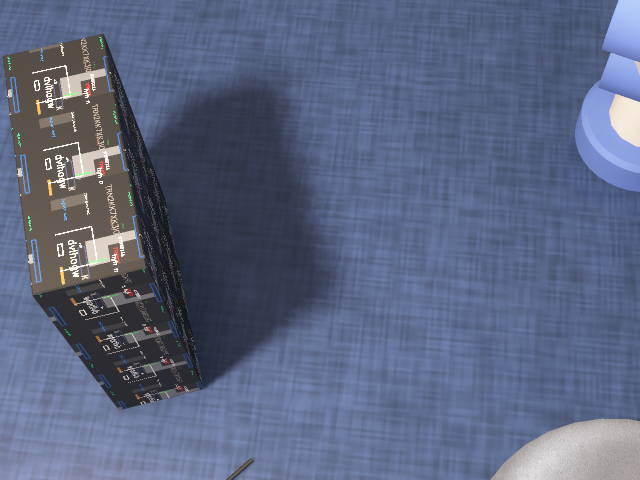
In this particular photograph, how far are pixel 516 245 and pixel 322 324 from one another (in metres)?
0.16

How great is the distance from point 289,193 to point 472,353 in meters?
0.20

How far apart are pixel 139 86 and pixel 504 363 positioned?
38.8cm

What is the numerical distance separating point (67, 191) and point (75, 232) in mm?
27

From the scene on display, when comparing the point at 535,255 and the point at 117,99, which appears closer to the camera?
the point at 117,99

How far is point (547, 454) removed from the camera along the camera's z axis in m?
0.68

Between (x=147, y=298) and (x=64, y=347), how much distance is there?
203mm

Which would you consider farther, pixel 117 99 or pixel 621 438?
pixel 621 438

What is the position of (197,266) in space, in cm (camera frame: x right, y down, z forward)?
(-9.6, 2.1, 76.9)

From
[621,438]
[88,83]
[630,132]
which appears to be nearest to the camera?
[88,83]

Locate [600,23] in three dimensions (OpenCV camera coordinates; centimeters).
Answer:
(24.5, -18.9, 85.9)

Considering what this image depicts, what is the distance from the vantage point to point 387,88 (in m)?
0.84

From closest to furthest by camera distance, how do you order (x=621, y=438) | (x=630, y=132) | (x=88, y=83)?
1. (x=88, y=83)
2. (x=621, y=438)
3. (x=630, y=132)

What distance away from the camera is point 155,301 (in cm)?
57.5

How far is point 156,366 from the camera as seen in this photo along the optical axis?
662 mm

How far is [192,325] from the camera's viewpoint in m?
0.75

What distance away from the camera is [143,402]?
716 millimetres

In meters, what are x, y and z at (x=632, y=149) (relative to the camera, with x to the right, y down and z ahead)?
(0.241, -0.070, 0.760)

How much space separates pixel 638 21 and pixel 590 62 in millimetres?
349

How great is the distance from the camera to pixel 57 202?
556mm

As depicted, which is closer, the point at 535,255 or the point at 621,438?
the point at 621,438

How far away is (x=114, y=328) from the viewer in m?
0.59

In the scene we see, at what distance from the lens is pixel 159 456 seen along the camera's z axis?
0.70 metres
